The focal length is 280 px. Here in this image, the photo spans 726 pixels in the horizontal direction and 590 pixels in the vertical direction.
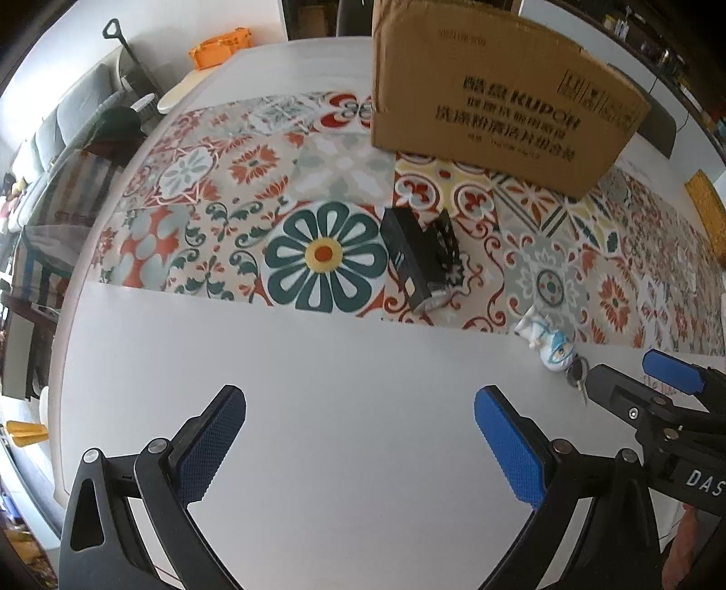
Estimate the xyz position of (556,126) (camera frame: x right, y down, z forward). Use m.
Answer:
(0.160, -0.148, 0.147)

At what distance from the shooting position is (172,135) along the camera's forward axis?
26.8 cm

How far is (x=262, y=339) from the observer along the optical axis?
0.179 m

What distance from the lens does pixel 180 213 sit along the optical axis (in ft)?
0.713

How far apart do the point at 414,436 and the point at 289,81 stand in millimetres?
452

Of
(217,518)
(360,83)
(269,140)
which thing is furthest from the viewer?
(360,83)

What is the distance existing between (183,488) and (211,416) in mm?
31

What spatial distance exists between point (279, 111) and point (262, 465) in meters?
0.357

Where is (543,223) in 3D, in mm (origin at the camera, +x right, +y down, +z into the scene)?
(168, -78, 207)

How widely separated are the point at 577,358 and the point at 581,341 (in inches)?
0.70

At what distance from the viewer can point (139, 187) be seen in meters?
0.237

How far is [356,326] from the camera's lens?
181 mm

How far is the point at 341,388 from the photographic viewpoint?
0.169 meters

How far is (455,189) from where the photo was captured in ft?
0.713

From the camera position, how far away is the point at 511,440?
7.5cm

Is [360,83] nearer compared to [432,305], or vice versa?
[432,305]

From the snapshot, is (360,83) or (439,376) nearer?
(439,376)

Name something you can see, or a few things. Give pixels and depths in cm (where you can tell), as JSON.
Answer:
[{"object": "coiled strap", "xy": [447, 240], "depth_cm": 19.1}, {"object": "white table", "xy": [317, 385], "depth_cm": 17.0}, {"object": "orange basket", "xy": [220, 47]}, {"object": "open cardboard box", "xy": [494, 95], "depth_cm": 14.4}]
